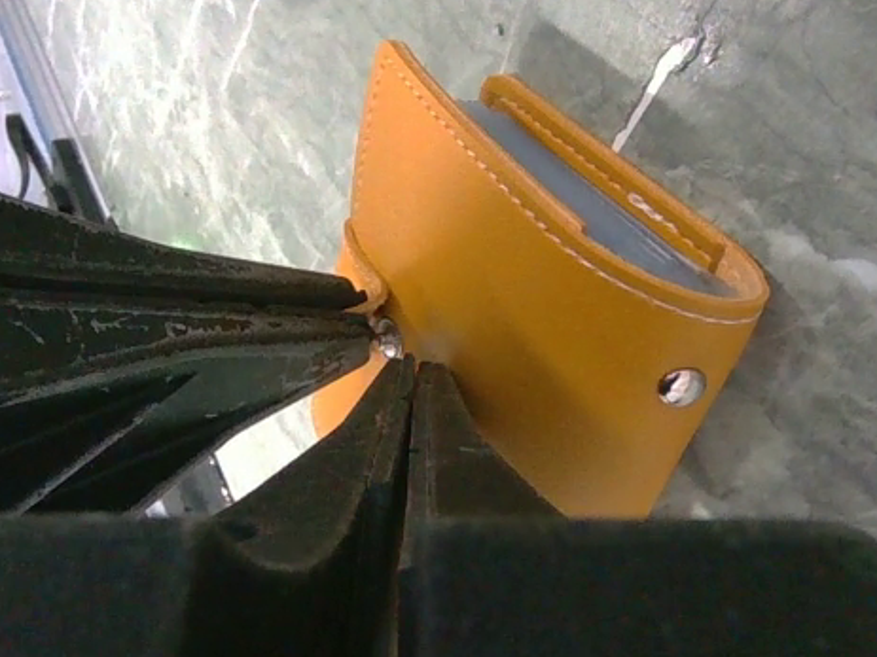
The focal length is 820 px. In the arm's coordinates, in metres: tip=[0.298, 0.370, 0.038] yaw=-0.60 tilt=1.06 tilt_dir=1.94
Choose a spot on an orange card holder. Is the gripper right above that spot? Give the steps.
Orange card holder: at (550, 277)
Where the gripper would land: (537, 341)
Gap right in the picture ~ 0.030 m
Gap up in the picture ~ 0.027 m
Picture right, in the arm's axes = (cos(yaw), sin(yaw)) = (cos(-0.60), sin(-0.60)) = (0.825, -0.565)
Picture up, in the arm's axes = (-sin(yaw), cos(yaw)) = (0.565, 0.825)
Move = gap right * picture right + gap up * picture up = 0.030 * (0.825, -0.565) + 0.027 * (0.565, 0.825) = (0.040, 0.005) m
Target = tip + move = (0.298, 0.370) + (0.040, 0.005) = (0.338, 0.375) m
Distance to move = sqrt(0.040**2 + 0.005**2) = 0.040 m
Lined up (within 0.02 m)? 0.040 >= 0.02, so no
